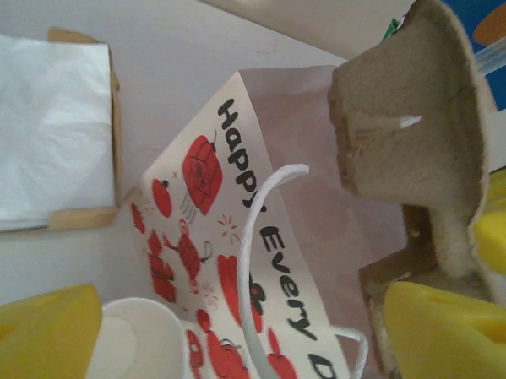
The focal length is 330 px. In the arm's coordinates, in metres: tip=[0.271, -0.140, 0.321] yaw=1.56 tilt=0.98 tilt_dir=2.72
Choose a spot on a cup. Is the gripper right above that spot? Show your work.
Cup: at (134, 341)
Spot straight below the gripper: (112, 315)
Offset right in the image ≈ 0.043 m
Offset up in the image ≈ -0.022 m
Image right, in the arm's axes = (cos(yaw), sin(yaw)) = (cos(1.56), sin(1.56)) = (0.011, 1.000)
Image up, in the arm's axes = (-sin(yaw), cos(yaw)) = (-1.000, 0.011)
Move = offset right × image right + offset up × image up = 0.043 × (0.011, 1.000) + (-0.022) × (-1.000, 0.011) = (0.022, 0.043) m
New position = tip + move = (0.271, -0.140) + (0.022, 0.043) = (0.293, -0.097) m
Distance to move = √(0.022² + 0.043²) = 0.048 m
Lined up (within 0.02 m)? 0.048 ≥ 0.02, so no
